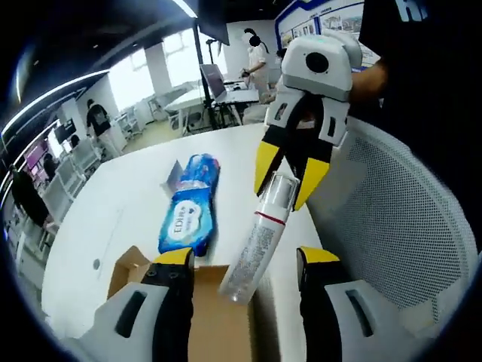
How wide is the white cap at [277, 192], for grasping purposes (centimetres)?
About 2.4cm across.
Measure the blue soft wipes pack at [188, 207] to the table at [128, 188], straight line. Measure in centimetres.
Looks like 36.2cm.
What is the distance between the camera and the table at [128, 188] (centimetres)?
That's 49.8cm.
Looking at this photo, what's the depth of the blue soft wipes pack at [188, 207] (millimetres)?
The camera is 351mm from the blue soft wipes pack at [188, 207].
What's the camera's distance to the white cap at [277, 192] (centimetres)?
Looks like 12.8cm.
